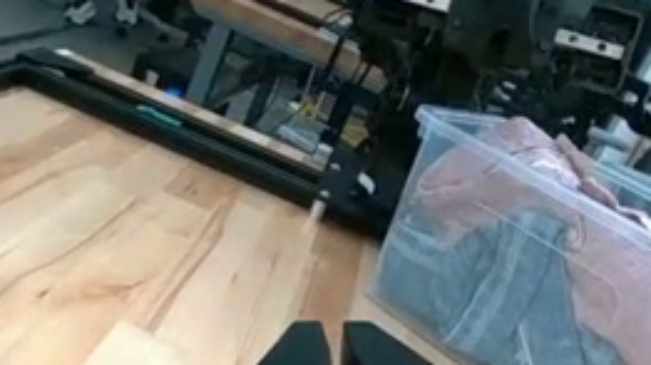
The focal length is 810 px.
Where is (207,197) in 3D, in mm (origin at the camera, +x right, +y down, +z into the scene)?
(-102, 13, 685)

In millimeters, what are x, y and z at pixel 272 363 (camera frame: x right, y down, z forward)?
(-6, 20, 90)

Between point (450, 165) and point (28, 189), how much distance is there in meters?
0.299

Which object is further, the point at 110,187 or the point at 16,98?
the point at 16,98

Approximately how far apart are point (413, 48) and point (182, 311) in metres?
0.310

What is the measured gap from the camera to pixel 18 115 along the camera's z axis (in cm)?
68.8

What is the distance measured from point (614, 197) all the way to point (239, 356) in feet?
0.888

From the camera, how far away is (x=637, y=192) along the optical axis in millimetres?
602

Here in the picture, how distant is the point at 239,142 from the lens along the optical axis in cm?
82.6

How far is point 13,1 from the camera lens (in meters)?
4.777

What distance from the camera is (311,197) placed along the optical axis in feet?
2.515

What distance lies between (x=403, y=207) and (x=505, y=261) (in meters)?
0.090

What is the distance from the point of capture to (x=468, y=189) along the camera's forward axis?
568 millimetres

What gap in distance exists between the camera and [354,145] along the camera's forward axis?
834 millimetres

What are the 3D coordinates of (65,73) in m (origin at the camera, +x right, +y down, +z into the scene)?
(-0.266, -0.111, 0.810)

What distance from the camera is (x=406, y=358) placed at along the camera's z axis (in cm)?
9.2

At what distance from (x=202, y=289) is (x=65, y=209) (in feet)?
0.384

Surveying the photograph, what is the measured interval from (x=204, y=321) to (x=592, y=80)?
381 mm

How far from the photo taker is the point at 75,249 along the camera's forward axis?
50.7cm
